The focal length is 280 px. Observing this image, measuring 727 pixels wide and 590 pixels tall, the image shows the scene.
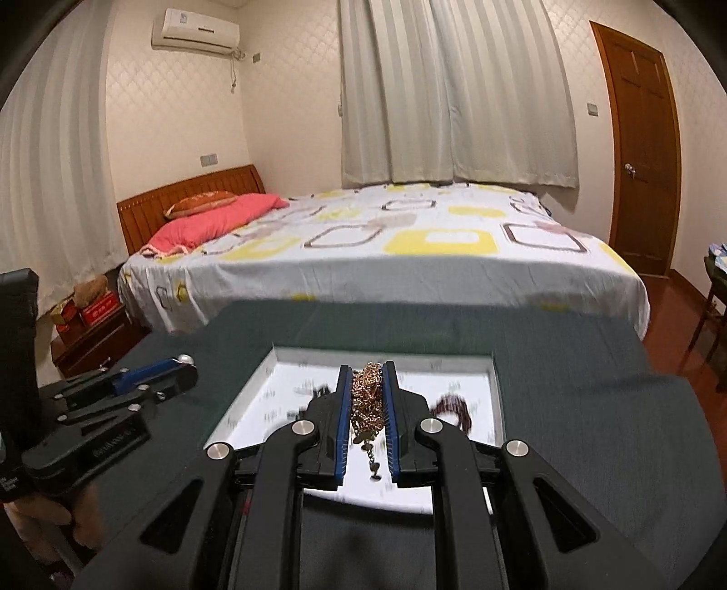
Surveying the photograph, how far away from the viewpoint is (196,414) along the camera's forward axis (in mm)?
340

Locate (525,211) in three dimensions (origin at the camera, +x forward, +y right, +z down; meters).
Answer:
(0.945, 0.635, -0.371)

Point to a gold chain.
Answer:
(367, 400)

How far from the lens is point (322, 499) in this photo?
0.227 m

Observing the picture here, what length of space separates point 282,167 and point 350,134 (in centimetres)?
68.2

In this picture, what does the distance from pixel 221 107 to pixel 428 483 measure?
2577mm

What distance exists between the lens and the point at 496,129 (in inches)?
54.21

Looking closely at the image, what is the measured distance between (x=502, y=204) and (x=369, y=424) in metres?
1.213

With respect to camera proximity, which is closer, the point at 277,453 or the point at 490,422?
the point at 277,453

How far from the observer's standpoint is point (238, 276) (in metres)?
0.754

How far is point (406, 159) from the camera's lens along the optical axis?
1.688 meters

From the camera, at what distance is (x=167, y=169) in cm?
134.9

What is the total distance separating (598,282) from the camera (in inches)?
17.15

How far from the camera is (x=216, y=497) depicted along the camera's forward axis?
0.147 ft

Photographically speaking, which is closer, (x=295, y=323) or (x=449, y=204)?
(x=295, y=323)

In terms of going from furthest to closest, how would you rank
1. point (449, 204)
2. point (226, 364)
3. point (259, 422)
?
1. point (449, 204)
2. point (226, 364)
3. point (259, 422)

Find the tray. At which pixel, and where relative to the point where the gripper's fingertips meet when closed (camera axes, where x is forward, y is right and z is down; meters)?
[493, 390], offset (0.178, 0.153, 0.071)

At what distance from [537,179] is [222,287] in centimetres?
187.1

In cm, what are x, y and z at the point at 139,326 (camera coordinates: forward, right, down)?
(110.1, -120.7, 12.2)
